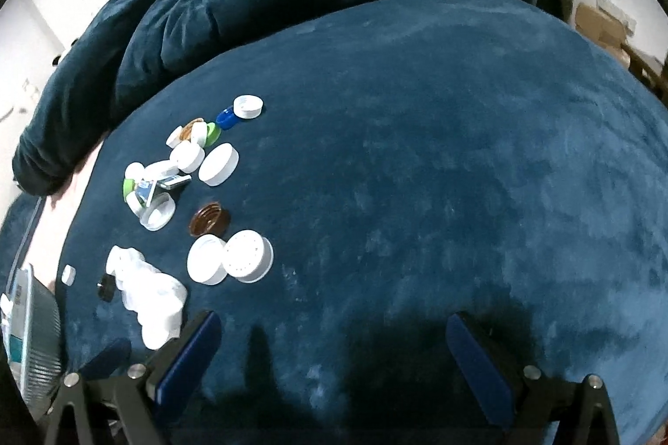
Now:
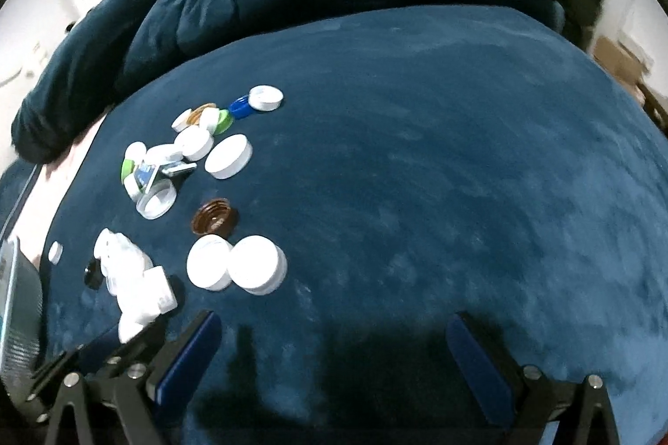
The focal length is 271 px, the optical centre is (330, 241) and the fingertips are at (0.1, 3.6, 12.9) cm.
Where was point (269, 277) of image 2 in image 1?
[258, 264]
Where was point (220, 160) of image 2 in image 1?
[210, 169]
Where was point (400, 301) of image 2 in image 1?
[379, 275]
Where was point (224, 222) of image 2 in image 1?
[217, 222]
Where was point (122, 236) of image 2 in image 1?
[134, 251]
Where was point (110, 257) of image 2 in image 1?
[124, 271]
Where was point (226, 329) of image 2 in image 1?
[225, 320]
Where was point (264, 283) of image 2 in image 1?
[253, 270]
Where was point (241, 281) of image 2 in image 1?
[234, 272]
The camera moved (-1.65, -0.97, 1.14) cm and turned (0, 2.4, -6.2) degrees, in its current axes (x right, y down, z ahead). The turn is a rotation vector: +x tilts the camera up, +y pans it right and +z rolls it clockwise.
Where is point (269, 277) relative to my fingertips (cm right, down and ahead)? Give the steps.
Match in image 1: (258, 264)
Lens distortion: small
With the camera's turn undone = (258, 264) rotated by (0, -2.4, 6.2) degrees = (244, 256)
Disparity in x = 244 - 269 = -25 px
Pixels from centre = 244 - 330 = -86 px
Depth = (focal length * move right - pixels from centre * move ahead) / disparity = (271 * (-1.65) - (-86) * 1.14) / (-25) = (-447.15 - (-98.04)) / (-25) = -349.11 / (-25) = 14.0 cm
Right of the camera = (x - centre x) * depth / focal length = (269 - 330) * 14.0 / 271 = -3.2 cm
Down from the camera = (y - centre y) * depth / focal length = (277 - 241) * 14.0 / 271 = 1.9 cm
From the fingertips = (right, down, depth) - fingertips = (-3.2, 1.9, 14.0) - (0.1, 3.6, 12.9) = (-3.3, -1.7, 1.1) cm
Between the fingers? no
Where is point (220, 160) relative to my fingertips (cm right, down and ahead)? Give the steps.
Match in image 1: (210, 169)
Lens distortion: too large to triangulate
Estimated depth ~ 19.8 cm
Right of the camera ~ -8.8 cm
Down from the camera ~ -6.5 cm
From the fingertips = (right, down, depth) - fingertips = (-8.8, -6.5, 19.8) - (0.1, 3.6, 12.9) = (-8.9, -10.1, 6.9) cm
Between the fingers? no
